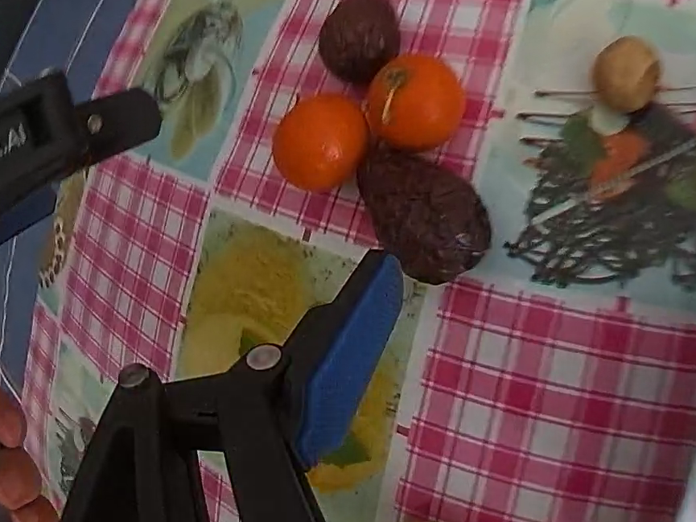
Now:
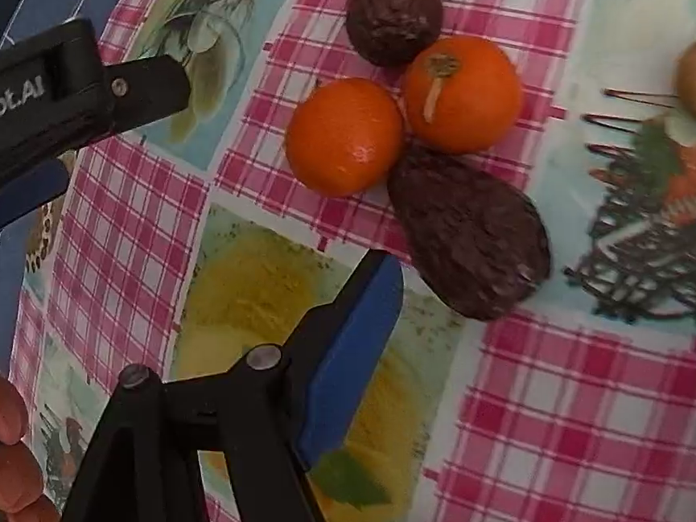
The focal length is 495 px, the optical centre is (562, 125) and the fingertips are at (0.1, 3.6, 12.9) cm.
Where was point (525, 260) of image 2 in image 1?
[464, 229]
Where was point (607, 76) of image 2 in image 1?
[539, 80]
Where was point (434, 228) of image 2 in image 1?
[392, 209]
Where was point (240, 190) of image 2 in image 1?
[236, 195]
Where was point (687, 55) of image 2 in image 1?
[602, 55]
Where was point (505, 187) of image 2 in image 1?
[454, 177]
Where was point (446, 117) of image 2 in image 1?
[401, 119]
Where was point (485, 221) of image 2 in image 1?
[431, 200]
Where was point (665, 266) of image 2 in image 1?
[591, 237]
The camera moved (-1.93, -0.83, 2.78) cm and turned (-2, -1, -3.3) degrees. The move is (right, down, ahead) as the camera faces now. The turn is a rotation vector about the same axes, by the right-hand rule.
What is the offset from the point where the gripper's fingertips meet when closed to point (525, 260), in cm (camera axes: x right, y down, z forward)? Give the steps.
Same point in image 1: (464, 229)
Lens distortion: small
Corrected for the turn = (464, 229) rotated by (2, 1, 3.3) degrees = (468, 205)
Disparity in x = 468 - 525 = -57 px
Pixels from centre = 468 - 562 = -94 px
Depth = (focal length * move right - pixels from centre * move ahead) / disparity = (495 * (-1.93) - (-94) * 2.78) / (-57) = (-955.35 - (-261.32)) / (-57) = -694.03 / (-57) = 12.2 cm
Right of the camera = (x - centre x) * depth / focal length = (525 - 562) * 12.2 / 495 = -0.9 cm
Down from the camera = (y - centre y) * depth / focal length = (260 - 125) * 12.2 / 495 = 3.3 cm
From the fingertips = (right, down, depth) - fingertips = (-0.9, 3.3, 12.2) - (0.1, 3.6, 12.9) = (-1.0, -0.3, -0.7) cm
Is that point where the fingertips would close? yes
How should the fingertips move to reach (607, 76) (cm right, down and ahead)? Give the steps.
Same point in image 1: (539, 80)
Lens distortion: small
Corrected for the turn = (539, 80) rotated by (2, 1, 3.3) degrees = (551, 62)
Disparity in x = 551 - 607 = -56 px
Pixels from centre = 551 - 562 = -11 px
Depth = (focal length * move right - pixels from centre * move ahead) / disparity = (495 * (-1.93) - (-11) * 2.78) / (-56) = (-955.35 - (-30.58)) / (-56) = -924.77 / (-56) = 16.5 cm
Right of the camera = (x - centre x) * depth / focal length = (607 - 562) * 16.5 / 495 = 1.5 cm
Down from the camera = (y - centre y) * depth / focal length = (76 - 125) * 16.5 / 495 = -1.6 cm
From the fingertips = (right, down, depth) - fingertips = (1.5, -1.6, 16.5) - (0.1, 3.6, 12.9) = (1.4, -5.2, 3.6) cm
Is that point where the fingertips would close? no
